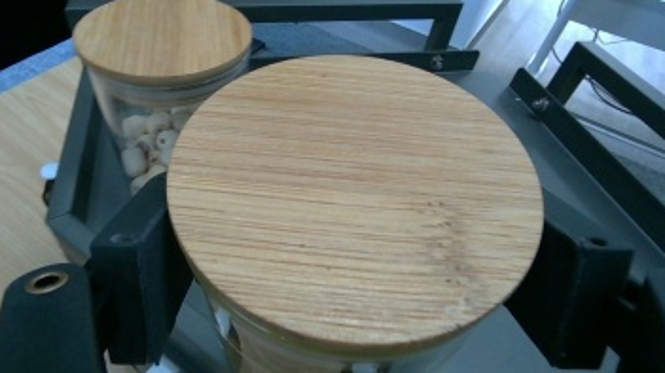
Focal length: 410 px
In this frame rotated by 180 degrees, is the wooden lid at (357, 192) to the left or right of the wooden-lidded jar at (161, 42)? Left
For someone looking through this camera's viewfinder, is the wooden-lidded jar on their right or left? Left
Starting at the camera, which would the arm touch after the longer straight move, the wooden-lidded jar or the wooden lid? The wooden-lidded jar
